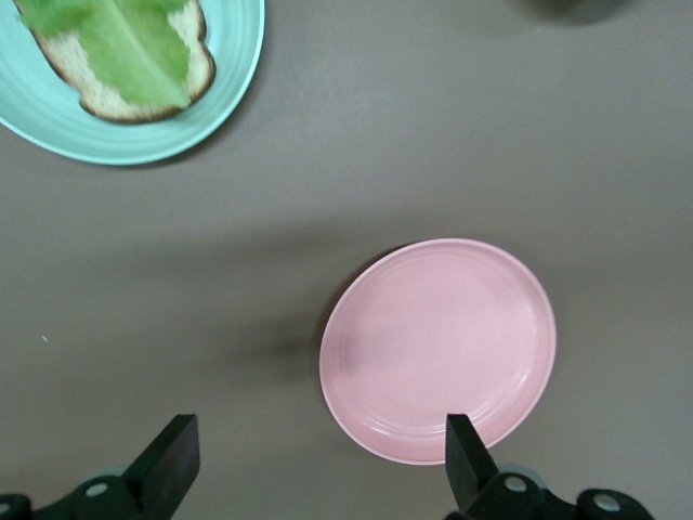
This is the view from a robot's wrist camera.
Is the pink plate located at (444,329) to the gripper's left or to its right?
Right.

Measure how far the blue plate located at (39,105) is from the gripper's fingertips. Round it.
Around 28 centimetres.

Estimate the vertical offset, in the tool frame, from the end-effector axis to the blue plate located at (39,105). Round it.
Up: 16 centimetres.

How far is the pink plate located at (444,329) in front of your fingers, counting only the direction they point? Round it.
Around 19 centimetres.

